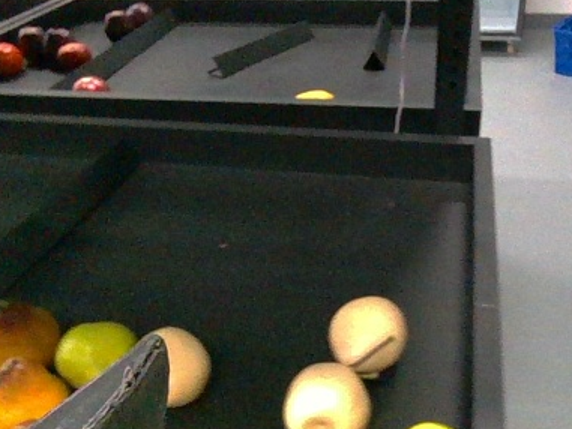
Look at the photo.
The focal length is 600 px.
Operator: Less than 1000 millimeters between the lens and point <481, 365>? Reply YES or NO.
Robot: YES
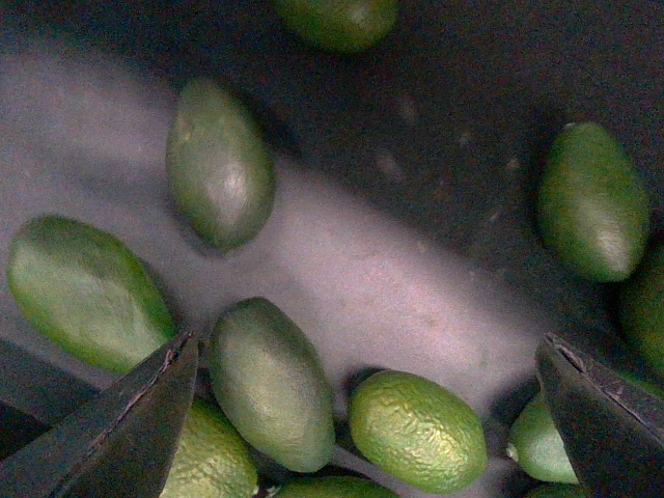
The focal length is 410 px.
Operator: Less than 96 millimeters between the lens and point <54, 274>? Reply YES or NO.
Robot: NO
